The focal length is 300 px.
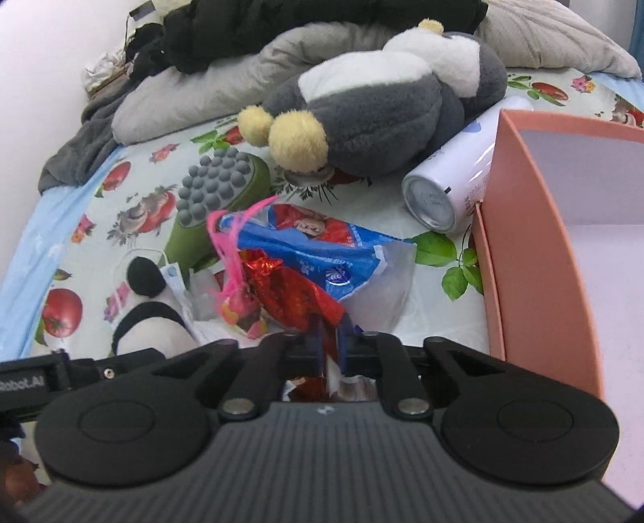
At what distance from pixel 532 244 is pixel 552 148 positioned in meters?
0.096

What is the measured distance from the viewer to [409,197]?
248 millimetres

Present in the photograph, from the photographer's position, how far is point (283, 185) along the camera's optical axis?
0.320m

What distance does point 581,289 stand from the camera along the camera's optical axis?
79 mm

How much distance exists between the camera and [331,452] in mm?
48

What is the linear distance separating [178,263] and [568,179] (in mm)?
348

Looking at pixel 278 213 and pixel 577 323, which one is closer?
pixel 577 323

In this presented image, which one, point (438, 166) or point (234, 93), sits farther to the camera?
point (234, 93)

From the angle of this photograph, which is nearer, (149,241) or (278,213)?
(278,213)

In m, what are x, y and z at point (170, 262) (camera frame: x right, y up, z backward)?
(-0.151, -0.011, -0.262)

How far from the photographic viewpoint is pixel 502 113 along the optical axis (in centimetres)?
14.5

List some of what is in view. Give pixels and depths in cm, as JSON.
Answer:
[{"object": "pink feather toy", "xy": [234, 241], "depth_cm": 20.0}, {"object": "panda", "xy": [148, 333], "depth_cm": 15.7}, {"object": "blue snack bag", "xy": [322, 245], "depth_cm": 19.0}, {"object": "crumpled red foil wrapper", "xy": [298, 294], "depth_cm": 17.2}, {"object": "open salmon box", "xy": [523, 241], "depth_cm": 13.3}, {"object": "white can", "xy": [447, 188], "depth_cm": 20.9}]

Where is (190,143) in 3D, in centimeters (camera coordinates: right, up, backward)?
(-21.3, 16.9, -41.3)

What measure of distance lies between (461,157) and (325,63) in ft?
0.542

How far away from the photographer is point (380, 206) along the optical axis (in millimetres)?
278

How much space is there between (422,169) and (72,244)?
0.458m

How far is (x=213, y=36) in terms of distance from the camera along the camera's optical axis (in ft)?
1.337

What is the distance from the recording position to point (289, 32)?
1.231 feet
